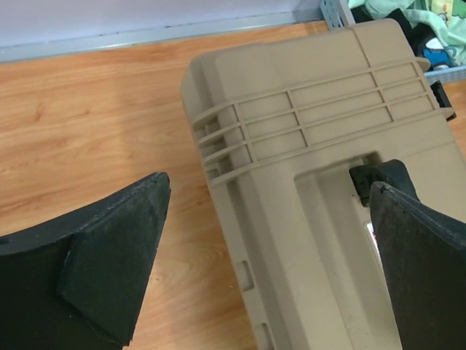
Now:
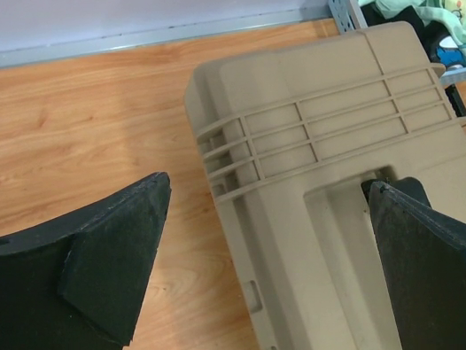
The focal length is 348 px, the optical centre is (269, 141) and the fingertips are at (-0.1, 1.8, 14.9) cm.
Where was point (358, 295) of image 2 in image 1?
[347, 275]
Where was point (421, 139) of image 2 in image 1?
[405, 127]
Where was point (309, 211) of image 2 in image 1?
[299, 193]
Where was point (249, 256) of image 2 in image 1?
[241, 237]
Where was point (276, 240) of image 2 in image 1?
[268, 220]
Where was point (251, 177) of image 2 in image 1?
[244, 160]
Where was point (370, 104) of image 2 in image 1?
[358, 94]
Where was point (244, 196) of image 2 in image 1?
[237, 178]
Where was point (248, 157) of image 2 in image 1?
[241, 141]
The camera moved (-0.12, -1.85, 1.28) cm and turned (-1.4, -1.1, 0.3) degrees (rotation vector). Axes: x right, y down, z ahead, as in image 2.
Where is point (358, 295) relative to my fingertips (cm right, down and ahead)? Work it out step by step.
Same point in image 1: (347, 275)
Lens distortion: small
Without the rotation = (347, 275) rotated by (1.4, 1.1, -0.3) degrees = (354, 265)
Shift in y = 265 - 295 = -30 px
Pixels from centre = 265 - 141 = 124 px
Depth = (focal length * move down - pixels from centre * move ahead) / shift = (348 * (-1.85) - 124 * 1.28) / (-30) = (-643.8 - 158.72) / (-30) = -802.52 / (-30) = 26.8 cm
Right of the camera ~ 7.0 cm
Down from the camera ~ 12.0 cm
From the fingertips = (right, down, depth) - fingertips = (7.0, 12.0, 26.8) - (-0.1, 1.8, 14.9) = (7.1, 10.2, 11.9) cm
Between the fingers? no
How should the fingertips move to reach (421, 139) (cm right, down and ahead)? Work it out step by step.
Same point in image 1: (405, 127)
Lens distortion: small
Without the rotation = (405, 127) rotated by (1.4, 1.1, -0.3) degrees = (413, 118)
Shift in y = 118 - 139 = -21 px
Pixels from centre = 118 - 141 = -23 px
Depth = (focal length * move down - pixels from centre * move ahead) / shift = (348 * (-1.85) - (-23) * 1.28) / (-21) = (-643.8 - (-29.44)) / (-21) = -614.36 / (-21) = 29.3 cm
Right of the camera = (x - centre x) * depth / focal length = (421 - 269) * 29.3 / 348 = 12.8 cm
Down from the camera = (y - centre y) * depth / focal length = (139 - 141) * 29.3 / 348 = -0.2 cm
From the fingertips = (right, down, depth) - fingertips = (12.8, -0.2, 29.3) - (-0.1, 1.8, 14.9) = (12.9, -2.0, 14.4) cm
Between the fingers? no
